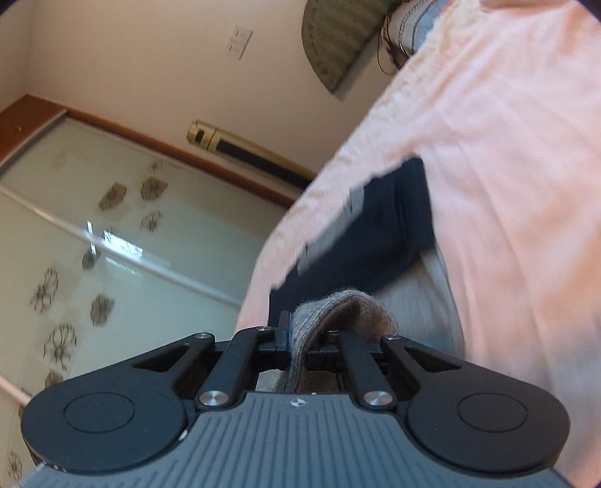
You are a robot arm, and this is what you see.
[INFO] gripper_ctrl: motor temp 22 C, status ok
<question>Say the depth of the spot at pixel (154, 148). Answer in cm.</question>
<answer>approx. 149 centimeters</answer>
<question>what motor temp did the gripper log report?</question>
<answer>The log reported a motor temp of 22 C.</answer>
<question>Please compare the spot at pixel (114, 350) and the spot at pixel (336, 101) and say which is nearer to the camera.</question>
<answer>the spot at pixel (114, 350)</answer>
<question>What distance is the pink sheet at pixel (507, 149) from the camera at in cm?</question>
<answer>approx. 18 centimeters</answer>
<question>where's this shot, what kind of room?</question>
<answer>looks like a bedroom</answer>
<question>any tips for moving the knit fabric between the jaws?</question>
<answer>lift slowly, don't snag or stretch it</answer>
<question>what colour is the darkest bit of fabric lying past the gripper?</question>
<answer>dark navy blue</answer>
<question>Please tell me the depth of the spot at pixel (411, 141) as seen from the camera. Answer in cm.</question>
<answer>approx. 35 centimeters</answer>
